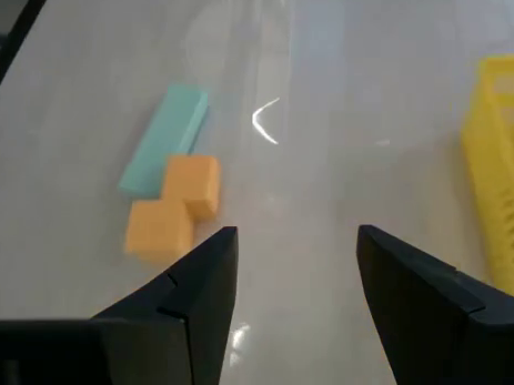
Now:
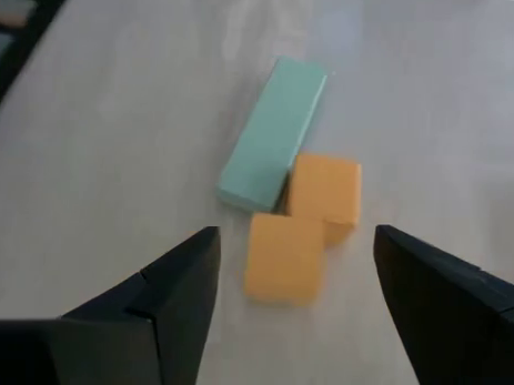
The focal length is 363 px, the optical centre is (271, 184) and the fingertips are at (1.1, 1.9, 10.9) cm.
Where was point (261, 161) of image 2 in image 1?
[150, 164]
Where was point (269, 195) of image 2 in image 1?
[153, 187]
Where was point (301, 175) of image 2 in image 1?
[170, 171]
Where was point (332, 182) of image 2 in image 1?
[192, 173]
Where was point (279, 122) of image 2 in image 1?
[165, 135]
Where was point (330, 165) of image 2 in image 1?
[192, 161]
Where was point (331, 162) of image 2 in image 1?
[193, 159]
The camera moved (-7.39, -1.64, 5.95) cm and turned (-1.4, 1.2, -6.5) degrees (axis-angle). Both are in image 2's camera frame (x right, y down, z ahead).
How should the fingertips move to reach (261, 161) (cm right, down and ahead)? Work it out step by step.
Same point in image 1: (150, 164)
Lens distortion: small
Corrected for the turn = (150, 164) rotated by (1.4, -1.2, 6.5) degrees = (145, 141)
Shift in x = 145 − 261 = -116 px
Pixels from centre = 145 − 271 = -126 px
Depth = (focal length × move right − pixels from centre × move ahead) / shift = (363 × (-7.39) − (-126) × 5.95) / (-116) = (-2682.57 − (-749.7)) / (-116) = -1932.87 / (-116) = 16.7 cm
Right of the camera = (x − centre x) × depth / focal length = (261 − 271) × 16.7 / 363 = -0.5 cm
Down from the camera = (y − centre y) × depth / focal length = (161 − 184) × 16.7 / 363 = -1.1 cm
From the fingertips = (right, down, depth) − fingertips = (-0.5, -1.1, 16.7) − (1.1, 1.9, 10.9) = (-1.6, -3.0, 5.8) cm
If I closed now, would that point be between the fingertips? no
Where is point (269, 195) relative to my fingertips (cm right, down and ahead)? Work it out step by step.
Same point in image 1: (153, 187)
Lens distortion: small
Corrected for the turn = (153, 187) rotated by (1.4, -1.2, 6.5) degrees = (145, 164)
Shift in x = 145 − 269 = -124 px
Pixels from centre = 145 − 271 = -126 px
Depth = (focal length × move right − pixels from centre × move ahead) / shift = (363 × (-7.39) − (-126) × 5.95) / (-124) = (-2682.57 − (-749.7)) / (-124) = -1932.87 / (-124) = 15.6 cm
Right of the camera = (x − centre x) × depth / focal length = (269 − 271) × 15.6 / 363 = -0.1 cm
Down from the camera = (y − centre y) × depth / focal length = (195 − 184) × 15.6 / 363 = 0.5 cm
From the fingertips = (right, down, depth) − fingertips = (-0.1, 0.5, 15.6) − (1.1, 1.9, 10.9) = (-1.2, -1.4, 4.7) cm
If I closed now, would that point be between the fingertips? no
